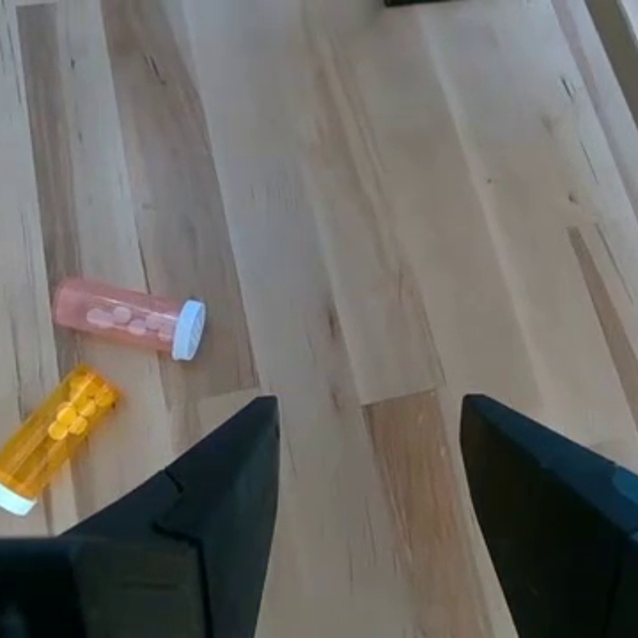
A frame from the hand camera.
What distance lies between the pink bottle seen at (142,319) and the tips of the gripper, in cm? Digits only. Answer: 17.6
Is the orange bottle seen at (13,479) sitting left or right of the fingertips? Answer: left
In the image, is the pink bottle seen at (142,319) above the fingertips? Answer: yes
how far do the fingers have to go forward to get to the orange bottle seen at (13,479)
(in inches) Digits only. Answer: 3.7
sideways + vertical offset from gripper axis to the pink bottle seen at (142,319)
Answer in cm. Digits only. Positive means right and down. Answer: [-9.3, 3.4]
